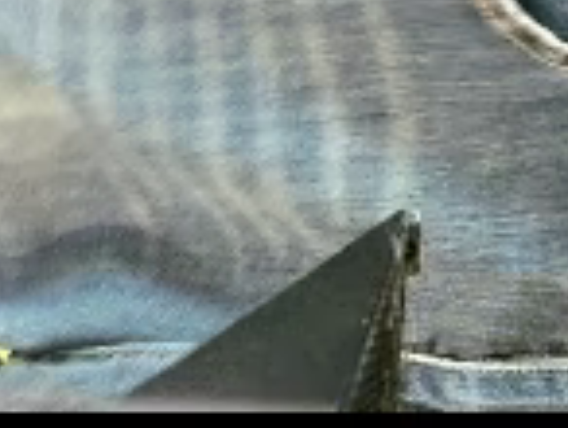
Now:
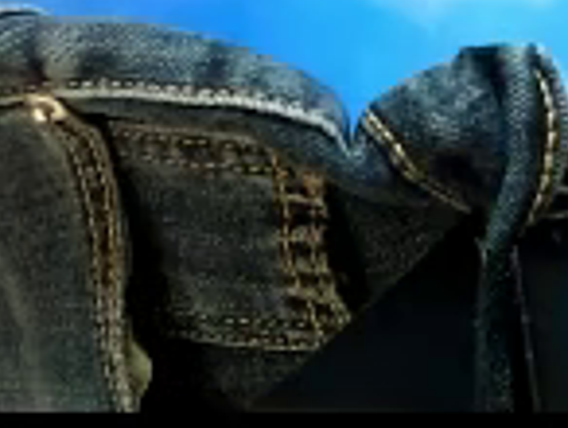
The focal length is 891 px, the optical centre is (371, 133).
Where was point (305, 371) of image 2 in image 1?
on the gripper
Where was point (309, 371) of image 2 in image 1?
on the gripper
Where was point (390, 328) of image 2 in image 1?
on the gripper
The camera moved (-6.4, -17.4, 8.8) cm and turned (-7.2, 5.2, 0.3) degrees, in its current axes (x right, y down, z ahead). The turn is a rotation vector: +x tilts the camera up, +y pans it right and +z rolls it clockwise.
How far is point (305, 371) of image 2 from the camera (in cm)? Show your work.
In image 1: it moves with the camera, so can't triangulate
Estimated depth ≈ 10.5 cm
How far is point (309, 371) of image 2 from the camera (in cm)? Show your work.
In image 1: it moves with the camera, so can't triangulate
Estimated depth ≈ 10.5 cm
